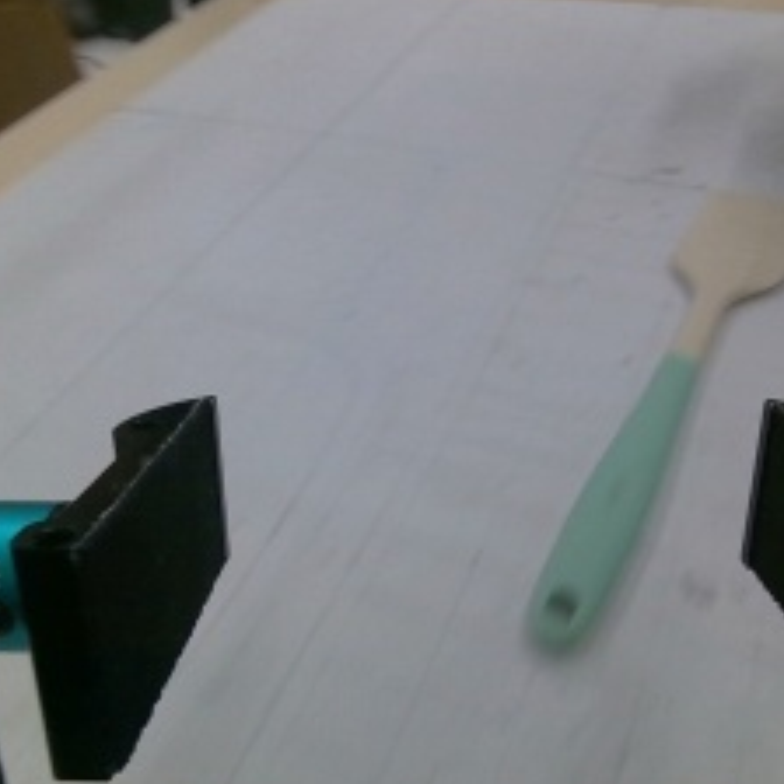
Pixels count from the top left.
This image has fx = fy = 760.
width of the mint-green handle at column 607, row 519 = 2 cm.
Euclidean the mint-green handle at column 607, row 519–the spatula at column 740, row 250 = 15 cm.
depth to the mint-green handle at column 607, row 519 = 21 cm.
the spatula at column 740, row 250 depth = 29 cm.
